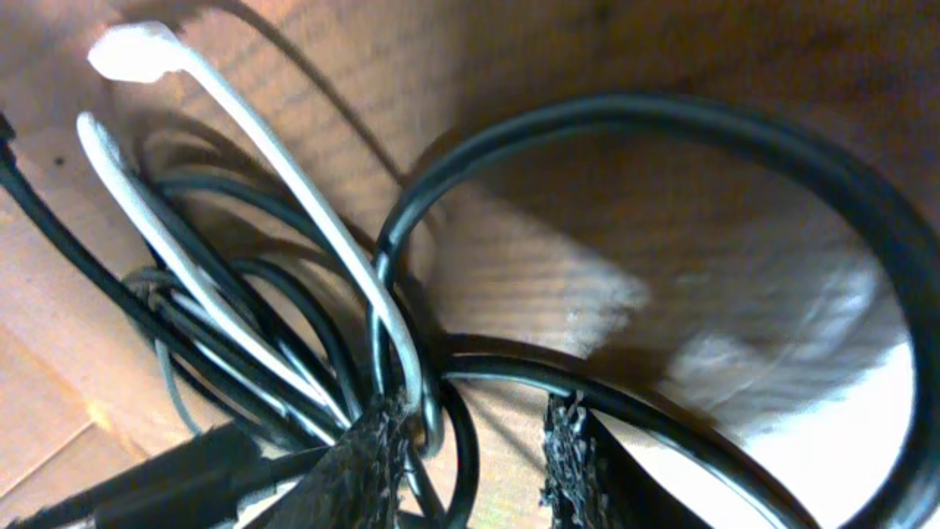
### How far forward is the white plug at (138, 50), measured from the fingertips along where the gripper points (inches)? Round it.
1 inch

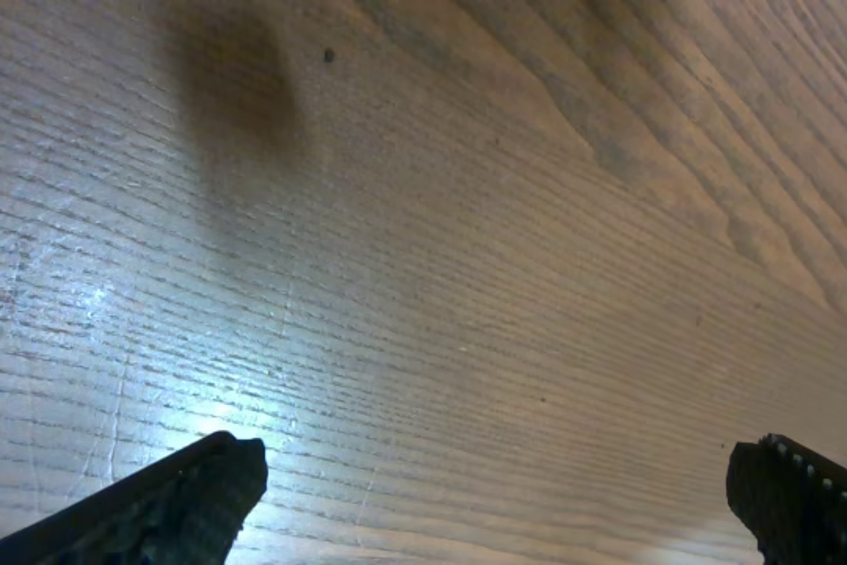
### How far forward is the pale brown board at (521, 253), measured from the fingertips along where the gripper points (inches)? Round it.
4 inches

